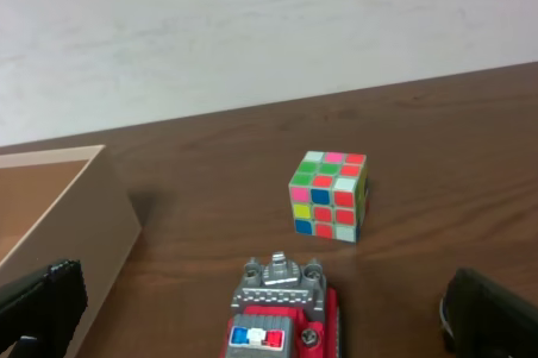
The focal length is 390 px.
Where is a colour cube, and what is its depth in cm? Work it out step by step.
Position in the image: (330, 183)
Opposite edges: (326, 237), (330, 152)
Size in the image = √((330 - 326)² + (237 - 152)²) = 85 px
Actual size ≈ 7.4 cm
Depth = focal length · actual size / size in the image = 390 · 7.4 / 85 = 34.0 cm
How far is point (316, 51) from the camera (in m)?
0.578
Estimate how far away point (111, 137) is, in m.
0.612
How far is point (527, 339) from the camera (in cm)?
6.8
